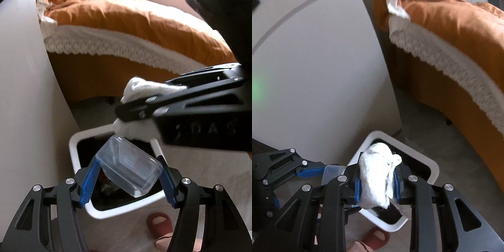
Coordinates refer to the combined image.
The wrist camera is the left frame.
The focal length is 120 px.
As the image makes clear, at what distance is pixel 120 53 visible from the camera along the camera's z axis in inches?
11.41

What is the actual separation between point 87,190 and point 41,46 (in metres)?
0.237

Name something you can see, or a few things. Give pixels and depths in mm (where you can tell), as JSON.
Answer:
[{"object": "clear plastic box", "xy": [128, 167]}, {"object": "white bin", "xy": [80, 155], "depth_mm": 265}]

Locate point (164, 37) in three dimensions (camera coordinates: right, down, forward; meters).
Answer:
(0.104, -0.244, 0.249)

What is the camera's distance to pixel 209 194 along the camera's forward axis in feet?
0.182

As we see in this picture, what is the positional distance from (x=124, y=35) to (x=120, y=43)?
28 millimetres

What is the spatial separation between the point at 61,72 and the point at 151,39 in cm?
31.0

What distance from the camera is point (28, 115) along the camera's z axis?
148 mm

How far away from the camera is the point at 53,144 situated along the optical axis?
0.813ft

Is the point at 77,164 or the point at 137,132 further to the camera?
the point at 77,164

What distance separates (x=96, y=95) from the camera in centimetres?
50.7

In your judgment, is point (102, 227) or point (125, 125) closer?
point (125, 125)

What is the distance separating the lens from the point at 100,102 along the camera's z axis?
66.2 cm

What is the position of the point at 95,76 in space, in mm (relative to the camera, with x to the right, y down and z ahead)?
(-109, -176, 388)

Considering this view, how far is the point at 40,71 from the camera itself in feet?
0.527

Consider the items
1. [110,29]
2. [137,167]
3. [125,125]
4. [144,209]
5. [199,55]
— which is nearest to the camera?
[137,167]

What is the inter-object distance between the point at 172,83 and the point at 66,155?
34.8cm

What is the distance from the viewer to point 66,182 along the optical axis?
0.222 feet
